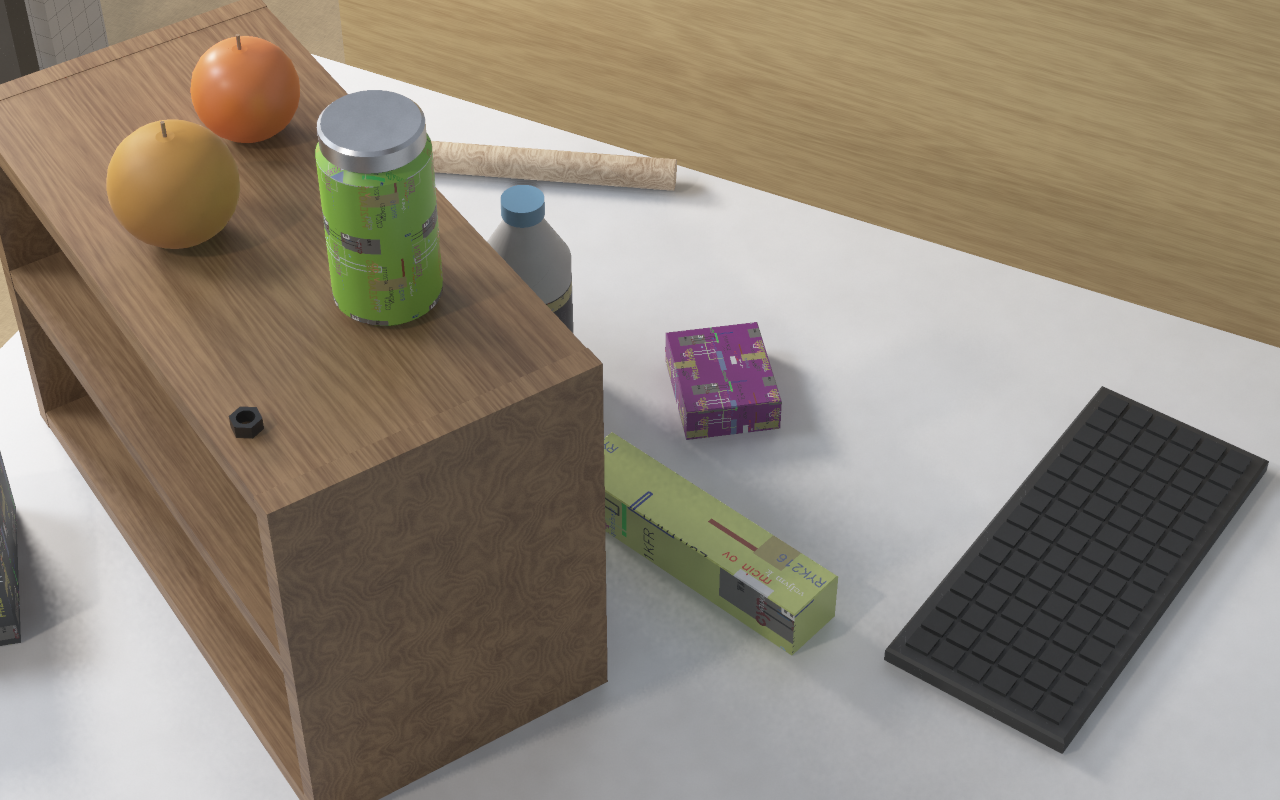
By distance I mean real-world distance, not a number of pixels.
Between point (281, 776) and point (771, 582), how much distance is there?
334mm

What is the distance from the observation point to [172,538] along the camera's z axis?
1.559 metres

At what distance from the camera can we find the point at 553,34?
6.411ft

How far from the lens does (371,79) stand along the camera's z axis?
6.404 ft

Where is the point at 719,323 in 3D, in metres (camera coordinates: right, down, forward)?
(0.060, -0.057, 1.735)

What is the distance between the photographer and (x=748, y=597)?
59.21 inches

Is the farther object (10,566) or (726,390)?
(726,390)

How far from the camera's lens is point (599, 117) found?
1.992 metres

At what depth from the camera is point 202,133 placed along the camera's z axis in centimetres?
133.7

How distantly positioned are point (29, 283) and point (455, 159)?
413 mm

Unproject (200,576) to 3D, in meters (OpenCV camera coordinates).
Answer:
(-0.291, 0.117, 1.535)

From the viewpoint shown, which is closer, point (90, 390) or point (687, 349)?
point (90, 390)

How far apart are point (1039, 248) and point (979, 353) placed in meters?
0.193

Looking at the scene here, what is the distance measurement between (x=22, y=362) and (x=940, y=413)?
2.206 feet

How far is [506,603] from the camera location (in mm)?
1378

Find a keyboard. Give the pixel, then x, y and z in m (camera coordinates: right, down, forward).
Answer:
(1077,568), at (0.290, 0.112, 1.538)

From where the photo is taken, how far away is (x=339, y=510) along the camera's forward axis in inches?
48.92

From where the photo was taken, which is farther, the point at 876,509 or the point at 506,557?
the point at 876,509
